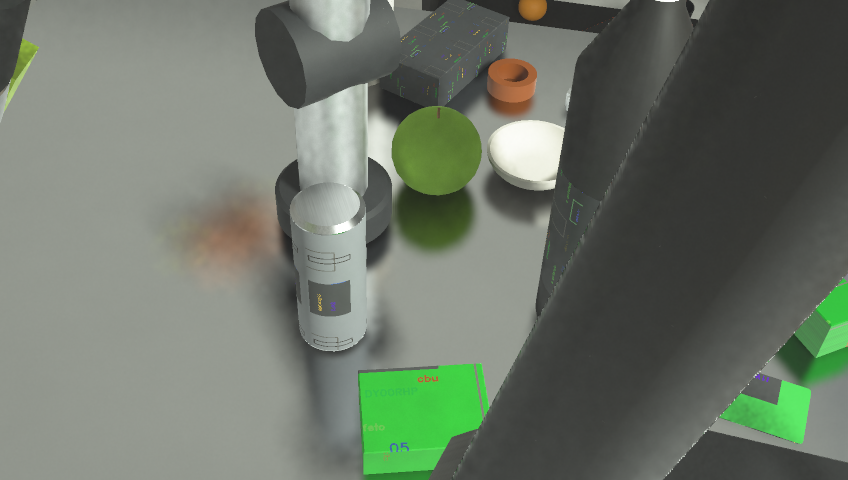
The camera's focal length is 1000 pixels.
(1) At what distance from the camera does the bowl @ (527, 153) appear? Give it in centimeters. Format: JSON
Solution: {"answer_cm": 94.7}
(2) Determine the distance from the bowl @ (527, 153) to pixel (752, 346). Give it in centimeters. Format: JSON
Solution: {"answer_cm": 66.7}
(3) Tell me how far it is between pixel (460, 365) and the box @ (447, 52). Give it in centimeters. Format: JSON
Solution: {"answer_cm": 38.2}
(4) Depth of the box @ (447, 52) from the viewer? Give it in centimeters. Format: JSON
Solution: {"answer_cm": 99.7}
(5) Relative to the camera, is pixel (704, 345) nearer than pixel (455, 430)? Format: JSON
Solution: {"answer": true}
(6) What is the depth value of pixel (535, 11)? Give it in centimeters. Format: JSON
Solution: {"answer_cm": 229.1}
(7) Guess how far pixel (182, 35) is from the lens. Give it in centimeters. Format: JSON
Solution: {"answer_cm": 107.5}
(8) quick q: pixel (752, 346) under 20 cm from the cam? Format: JSON
Solution: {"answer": false}
